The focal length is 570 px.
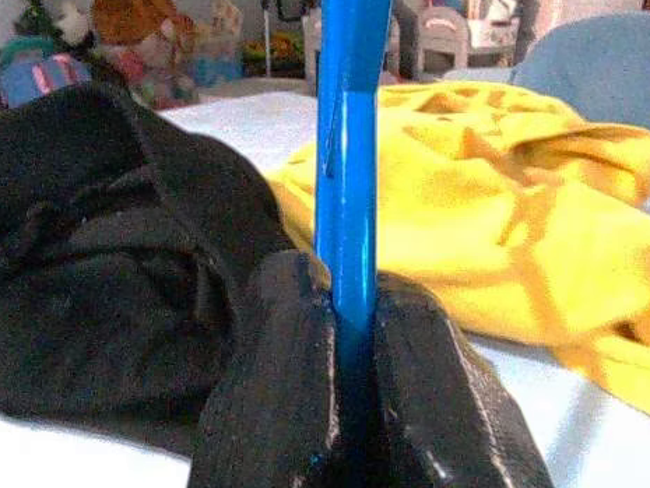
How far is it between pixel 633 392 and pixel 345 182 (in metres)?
0.214

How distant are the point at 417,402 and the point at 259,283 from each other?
0.030 meters

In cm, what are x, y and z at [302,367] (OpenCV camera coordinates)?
(-0.3, 1.4, 6.4)

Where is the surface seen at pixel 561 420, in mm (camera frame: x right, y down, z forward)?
(100, 75, 243)

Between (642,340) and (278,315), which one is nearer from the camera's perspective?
(278,315)

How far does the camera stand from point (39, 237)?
24.9cm

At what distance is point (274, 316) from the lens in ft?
0.236

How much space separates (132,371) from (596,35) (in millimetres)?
919

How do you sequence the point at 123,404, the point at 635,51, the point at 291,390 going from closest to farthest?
the point at 291,390 → the point at 123,404 → the point at 635,51

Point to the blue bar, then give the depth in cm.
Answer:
(354, 101), 8.5 cm

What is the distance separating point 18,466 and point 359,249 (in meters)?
0.204

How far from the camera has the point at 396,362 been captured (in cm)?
6.7

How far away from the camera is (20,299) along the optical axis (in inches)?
9.16

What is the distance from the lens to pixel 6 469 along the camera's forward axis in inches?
8.49

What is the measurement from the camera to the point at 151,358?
0.723 ft

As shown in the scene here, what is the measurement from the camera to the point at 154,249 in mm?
251

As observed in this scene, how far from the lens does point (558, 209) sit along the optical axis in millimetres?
253

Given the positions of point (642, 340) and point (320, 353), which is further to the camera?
point (642, 340)
